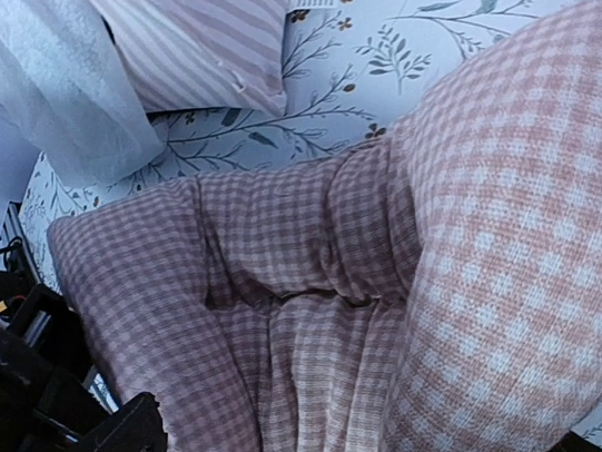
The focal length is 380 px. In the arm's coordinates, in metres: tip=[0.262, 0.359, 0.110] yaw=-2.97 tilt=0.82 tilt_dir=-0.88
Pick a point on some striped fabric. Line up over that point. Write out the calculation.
Striped fabric: at (197, 22)
Spot straight below the gripper: (386, 383)
Offset right in the picture ~ -0.085 m
Offset up in the picture ~ 0.188 m
Picture right, in the arm's axes = (cos(yaw), sin(yaw)) = (cos(-2.97), sin(-2.97)) = (-0.985, -0.171)
Picture up, in the arm's axes = (-sin(yaw), cos(yaw)) = (0.171, -0.985)
Move = offset right * picture right + offset up * picture up = -0.085 * (-0.985, -0.171) + 0.188 * (0.171, -0.985) = (0.116, -0.171) m
Target = tip + move = (0.262, 0.359) + (0.116, -0.171) = (0.378, 0.188) m
Length of the move = sqrt(0.116**2 + (-0.171)**2) = 0.207 m
Lined up before moving (within 0.02 m)? 0.207 >= 0.02, so no
